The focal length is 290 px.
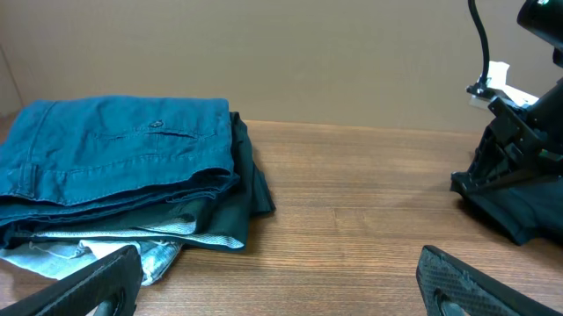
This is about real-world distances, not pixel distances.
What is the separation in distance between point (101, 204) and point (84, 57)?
46.1 centimetres

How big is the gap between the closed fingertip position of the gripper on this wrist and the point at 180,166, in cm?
21.5

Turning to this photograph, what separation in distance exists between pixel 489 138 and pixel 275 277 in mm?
275

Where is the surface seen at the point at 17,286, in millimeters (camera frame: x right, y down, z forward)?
(-246, 119, 263)

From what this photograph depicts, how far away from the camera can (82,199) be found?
24.8cm

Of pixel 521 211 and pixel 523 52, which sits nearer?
pixel 521 211

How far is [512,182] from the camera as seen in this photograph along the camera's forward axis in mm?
297

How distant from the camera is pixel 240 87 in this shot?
58.9 cm

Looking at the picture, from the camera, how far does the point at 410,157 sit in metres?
0.520

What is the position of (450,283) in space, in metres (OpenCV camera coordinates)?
(0.046, 0.034, 0.077)

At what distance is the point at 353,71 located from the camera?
1.866 ft

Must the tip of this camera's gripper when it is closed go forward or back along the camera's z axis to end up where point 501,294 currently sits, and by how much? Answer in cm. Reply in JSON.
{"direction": "back", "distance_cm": 3.3}

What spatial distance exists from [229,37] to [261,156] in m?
0.240

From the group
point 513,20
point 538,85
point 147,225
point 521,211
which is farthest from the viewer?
point 538,85

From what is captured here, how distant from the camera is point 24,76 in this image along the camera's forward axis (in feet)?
1.932

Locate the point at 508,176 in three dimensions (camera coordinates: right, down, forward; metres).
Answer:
(0.233, 0.019, 0.291)

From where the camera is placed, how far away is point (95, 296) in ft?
0.236

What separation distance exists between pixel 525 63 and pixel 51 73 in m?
0.956

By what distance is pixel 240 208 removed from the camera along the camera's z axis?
0.968 ft

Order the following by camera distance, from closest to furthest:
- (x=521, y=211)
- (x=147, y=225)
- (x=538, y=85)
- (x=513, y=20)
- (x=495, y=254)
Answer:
(x=147, y=225) → (x=495, y=254) → (x=521, y=211) → (x=513, y=20) → (x=538, y=85)

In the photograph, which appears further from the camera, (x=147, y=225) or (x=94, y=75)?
(x=94, y=75)

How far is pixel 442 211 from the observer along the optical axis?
1.288ft

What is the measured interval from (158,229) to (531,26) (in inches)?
15.62

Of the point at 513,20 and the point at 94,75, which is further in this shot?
the point at 94,75

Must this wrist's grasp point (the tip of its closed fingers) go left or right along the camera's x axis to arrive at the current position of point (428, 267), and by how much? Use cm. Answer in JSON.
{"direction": "right", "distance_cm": 4.7}

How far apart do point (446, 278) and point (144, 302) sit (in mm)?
262

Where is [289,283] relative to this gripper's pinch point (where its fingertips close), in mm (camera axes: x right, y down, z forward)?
(9, 89, 186)
